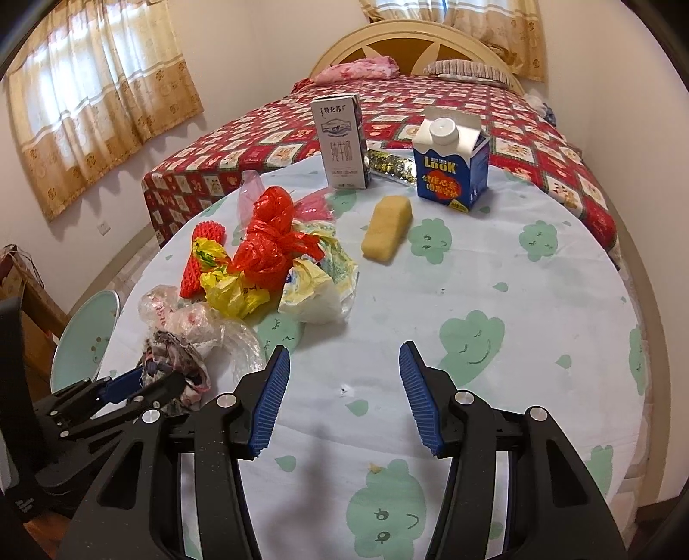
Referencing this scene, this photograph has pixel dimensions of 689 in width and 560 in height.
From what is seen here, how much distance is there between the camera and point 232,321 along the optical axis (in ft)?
0.656

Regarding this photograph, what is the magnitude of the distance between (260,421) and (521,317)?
0.630 ft

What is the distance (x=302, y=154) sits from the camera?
20.19 inches

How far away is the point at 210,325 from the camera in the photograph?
0.621 ft

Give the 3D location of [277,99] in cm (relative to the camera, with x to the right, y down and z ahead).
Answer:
(-69.6, -199.8, 233.9)

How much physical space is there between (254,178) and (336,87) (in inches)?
66.64

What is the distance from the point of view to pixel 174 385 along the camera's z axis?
14.8cm

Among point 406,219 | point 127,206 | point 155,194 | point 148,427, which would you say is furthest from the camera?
point 127,206

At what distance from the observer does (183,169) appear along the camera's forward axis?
0.728m

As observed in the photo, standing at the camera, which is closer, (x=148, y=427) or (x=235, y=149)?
(x=148, y=427)

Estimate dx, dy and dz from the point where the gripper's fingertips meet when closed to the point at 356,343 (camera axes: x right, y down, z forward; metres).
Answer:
(0.010, 0.007, 0.062)

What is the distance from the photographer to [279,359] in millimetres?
107

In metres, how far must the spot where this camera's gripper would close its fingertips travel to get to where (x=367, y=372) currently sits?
0.053

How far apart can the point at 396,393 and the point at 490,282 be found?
124mm

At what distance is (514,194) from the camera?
0.270m

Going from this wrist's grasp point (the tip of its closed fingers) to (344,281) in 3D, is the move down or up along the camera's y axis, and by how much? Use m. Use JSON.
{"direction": "up", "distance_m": 0.038}

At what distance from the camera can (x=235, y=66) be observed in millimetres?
1798

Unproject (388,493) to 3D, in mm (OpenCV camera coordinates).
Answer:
(27, 120, 115)

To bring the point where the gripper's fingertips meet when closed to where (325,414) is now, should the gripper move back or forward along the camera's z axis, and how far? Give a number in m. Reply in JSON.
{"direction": "forward", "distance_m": 0.028}

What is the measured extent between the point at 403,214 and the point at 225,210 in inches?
10.12

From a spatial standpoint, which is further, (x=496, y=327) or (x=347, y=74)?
(x=347, y=74)

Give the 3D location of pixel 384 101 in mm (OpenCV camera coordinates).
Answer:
(159, -663, 804)

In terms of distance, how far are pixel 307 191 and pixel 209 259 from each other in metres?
0.185

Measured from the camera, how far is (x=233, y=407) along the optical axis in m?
0.072

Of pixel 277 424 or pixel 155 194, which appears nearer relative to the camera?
pixel 277 424

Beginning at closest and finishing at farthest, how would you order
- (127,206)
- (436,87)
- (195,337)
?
(195,337) < (436,87) < (127,206)

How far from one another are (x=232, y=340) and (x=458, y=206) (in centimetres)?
27.0
